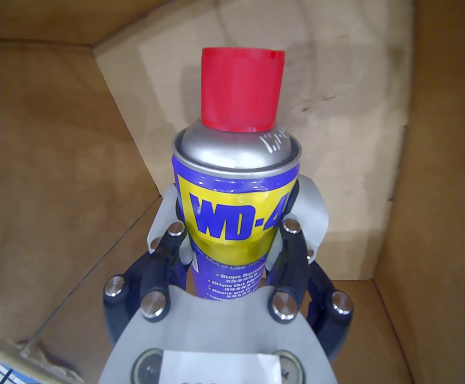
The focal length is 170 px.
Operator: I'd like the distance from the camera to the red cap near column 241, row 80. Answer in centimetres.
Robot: About 6.0 centimetres.
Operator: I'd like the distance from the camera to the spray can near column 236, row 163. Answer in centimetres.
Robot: About 6.7 centimetres.
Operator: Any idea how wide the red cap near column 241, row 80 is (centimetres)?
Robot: About 3.1 centimetres.
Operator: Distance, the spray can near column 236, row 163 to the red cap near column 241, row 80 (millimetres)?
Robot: About 30 millimetres.
